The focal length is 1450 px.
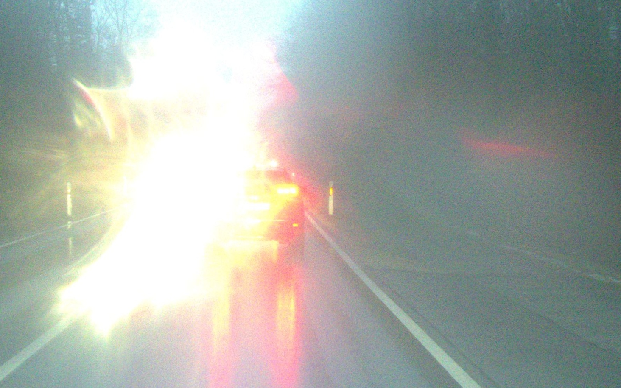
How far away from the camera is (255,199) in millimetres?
23970

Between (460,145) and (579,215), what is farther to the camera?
(460,145)

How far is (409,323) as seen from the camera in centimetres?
1472

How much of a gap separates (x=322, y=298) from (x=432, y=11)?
3931cm

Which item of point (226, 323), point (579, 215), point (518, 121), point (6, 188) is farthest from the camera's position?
point (6, 188)

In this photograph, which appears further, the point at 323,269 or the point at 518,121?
the point at 518,121

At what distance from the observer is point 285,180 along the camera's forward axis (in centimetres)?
2412

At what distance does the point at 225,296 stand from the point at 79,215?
22.2 m

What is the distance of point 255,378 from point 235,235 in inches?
92.9

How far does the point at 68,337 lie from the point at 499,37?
43.0 meters

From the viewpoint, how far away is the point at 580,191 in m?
41.3

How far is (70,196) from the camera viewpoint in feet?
149

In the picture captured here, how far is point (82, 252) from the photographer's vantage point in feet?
150

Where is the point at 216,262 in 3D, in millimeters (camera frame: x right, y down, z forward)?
(-1543, 1126, 23979)

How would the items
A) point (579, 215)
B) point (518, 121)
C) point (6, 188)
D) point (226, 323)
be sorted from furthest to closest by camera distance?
point (6, 188) > point (518, 121) > point (579, 215) > point (226, 323)

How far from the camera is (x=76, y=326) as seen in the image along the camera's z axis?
13.9 meters

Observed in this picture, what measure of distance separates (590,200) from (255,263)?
19.3 metres

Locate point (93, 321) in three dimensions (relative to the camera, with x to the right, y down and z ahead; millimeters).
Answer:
(-2188, 1273, 14586)

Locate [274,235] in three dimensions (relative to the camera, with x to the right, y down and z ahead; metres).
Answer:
(-0.60, 0.69, 24.07)

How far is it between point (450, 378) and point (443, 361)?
1.05 meters

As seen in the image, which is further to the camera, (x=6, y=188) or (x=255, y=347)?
(x=6, y=188)

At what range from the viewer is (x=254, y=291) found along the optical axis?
947 inches

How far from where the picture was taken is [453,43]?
61880 mm
